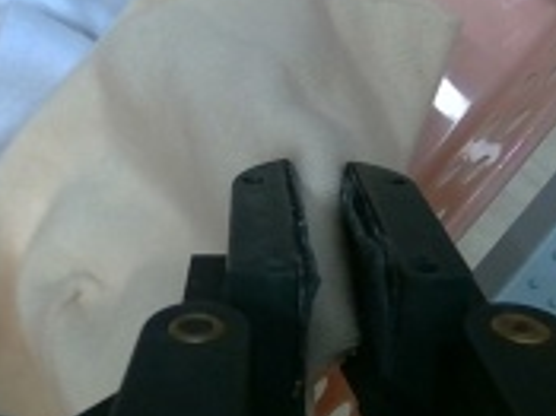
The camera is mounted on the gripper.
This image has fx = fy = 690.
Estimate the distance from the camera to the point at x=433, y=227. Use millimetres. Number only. 85
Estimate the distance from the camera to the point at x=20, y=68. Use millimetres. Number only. 148
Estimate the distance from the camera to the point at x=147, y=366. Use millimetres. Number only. 65
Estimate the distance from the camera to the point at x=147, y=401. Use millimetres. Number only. 61
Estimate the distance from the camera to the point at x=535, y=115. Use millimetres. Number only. 152
